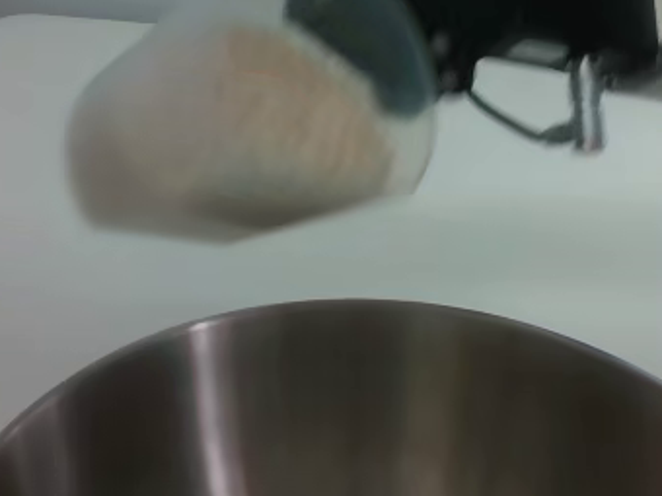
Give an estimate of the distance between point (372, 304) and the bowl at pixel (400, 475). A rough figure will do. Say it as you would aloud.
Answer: Fifty-five millimetres.
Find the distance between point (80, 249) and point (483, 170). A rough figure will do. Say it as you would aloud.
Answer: Two hundred twenty-one millimetres.
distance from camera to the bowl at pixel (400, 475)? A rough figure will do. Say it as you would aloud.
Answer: Three hundred seventy-six millimetres.
